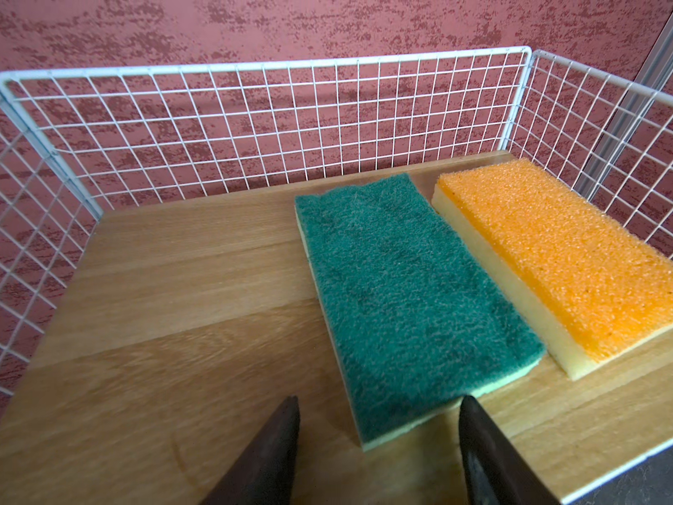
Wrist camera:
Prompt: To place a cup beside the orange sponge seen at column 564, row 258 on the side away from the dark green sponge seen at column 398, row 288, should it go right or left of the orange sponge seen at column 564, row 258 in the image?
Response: right

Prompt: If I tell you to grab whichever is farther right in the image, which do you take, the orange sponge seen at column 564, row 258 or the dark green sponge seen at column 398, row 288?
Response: the orange sponge

